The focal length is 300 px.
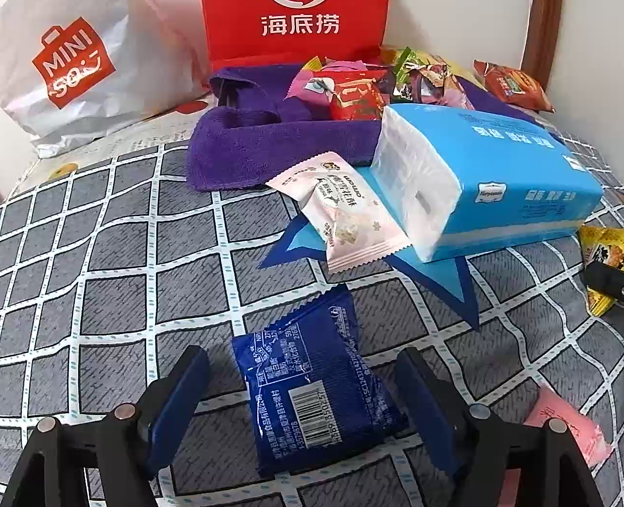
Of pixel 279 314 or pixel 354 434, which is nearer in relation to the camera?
pixel 354 434

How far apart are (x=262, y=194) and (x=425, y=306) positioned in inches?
4.52

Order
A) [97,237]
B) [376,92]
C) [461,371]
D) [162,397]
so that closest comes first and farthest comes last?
[162,397] → [461,371] → [97,237] → [376,92]

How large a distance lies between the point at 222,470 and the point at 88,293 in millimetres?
116

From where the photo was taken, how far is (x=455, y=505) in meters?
0.04

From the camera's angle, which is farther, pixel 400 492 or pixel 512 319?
pixel 512 319

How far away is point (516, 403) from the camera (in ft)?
0.32

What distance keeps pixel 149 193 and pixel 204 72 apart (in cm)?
25.8

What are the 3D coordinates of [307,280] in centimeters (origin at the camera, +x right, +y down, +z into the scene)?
(-0.2, 1.3, 14.0)

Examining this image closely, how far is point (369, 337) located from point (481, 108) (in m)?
0.35

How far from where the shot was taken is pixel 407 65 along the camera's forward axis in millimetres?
279

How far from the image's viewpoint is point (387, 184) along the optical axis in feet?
0.59

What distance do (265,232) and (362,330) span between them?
0.242 feet

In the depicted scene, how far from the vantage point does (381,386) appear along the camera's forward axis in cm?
9.6

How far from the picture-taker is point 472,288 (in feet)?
0.46

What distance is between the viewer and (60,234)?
0.516 feet

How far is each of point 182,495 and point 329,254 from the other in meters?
0.12

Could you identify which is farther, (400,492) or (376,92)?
(376,92)

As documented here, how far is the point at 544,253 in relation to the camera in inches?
6.25

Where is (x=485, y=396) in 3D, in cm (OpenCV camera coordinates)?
(7.5, 5.9, 10.1)

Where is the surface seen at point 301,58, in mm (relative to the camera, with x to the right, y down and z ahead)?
(-11, -246, 317)

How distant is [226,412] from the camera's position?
0.10 metres

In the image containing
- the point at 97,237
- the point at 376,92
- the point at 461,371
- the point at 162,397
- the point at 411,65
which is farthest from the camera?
the point at 411,65
